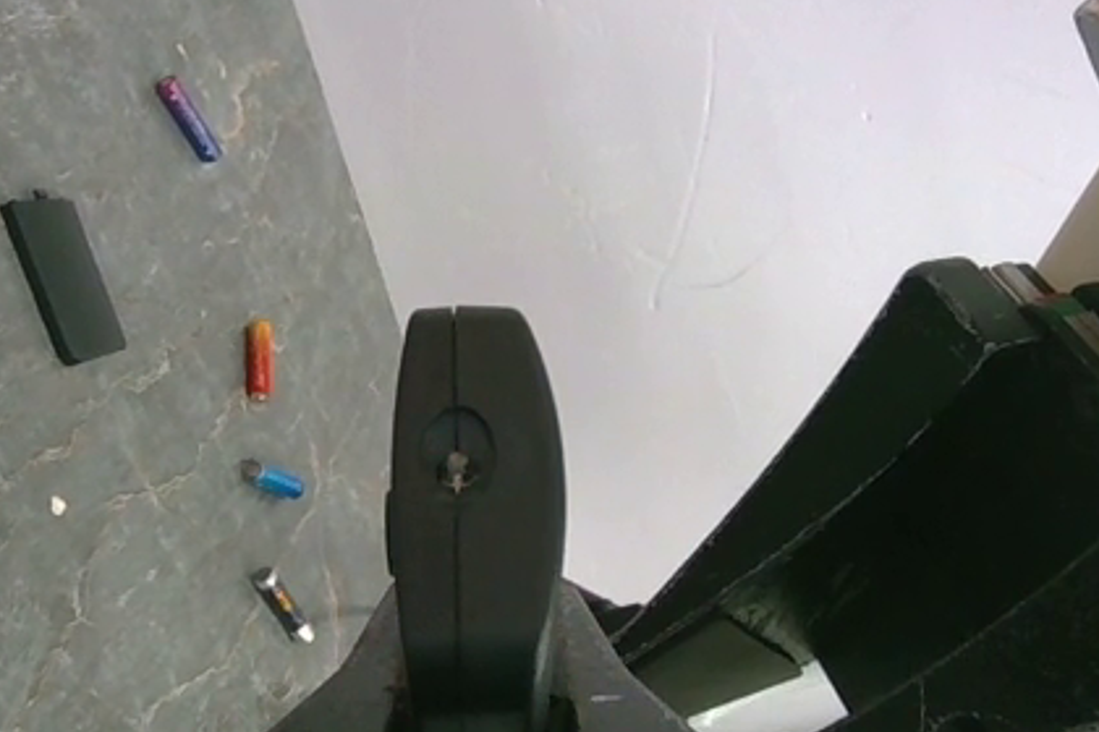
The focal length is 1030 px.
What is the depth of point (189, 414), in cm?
42.4
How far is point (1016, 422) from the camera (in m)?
0.16
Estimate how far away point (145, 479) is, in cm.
37.8
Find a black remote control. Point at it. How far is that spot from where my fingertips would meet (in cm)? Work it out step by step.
Where the fingertips would meet: pixel (489, 612), depth: about 14.9 cm
Black remote control: pixel (469, 505), depth: about 8.0 cm
Ahead = object depth - fingertip depth = 8.0 - 14.9 = -6.9 cm
Right of the fingertips: about 0.0 cm
Down from the fingertips: about -1.7 cm
Straight-line distance = sqrt(ahead^2 + right^2 + down^2) = sqrt((-6.9)^2 + 0.0^2 + (-1.7)^2) = 7.1 cm
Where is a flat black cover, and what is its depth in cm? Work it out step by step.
Location: (61, 281)
Opposite edges: (31, 192), (96, 360)
Size in pixels = sqrt((96 - 31)^2 + (360 - 192)^2) = 180 px
Physical size: about 6.0 cm
Depth = focal length * physical size / size in pixels = 1030 * 6.0 / 180 = 34.3 cm
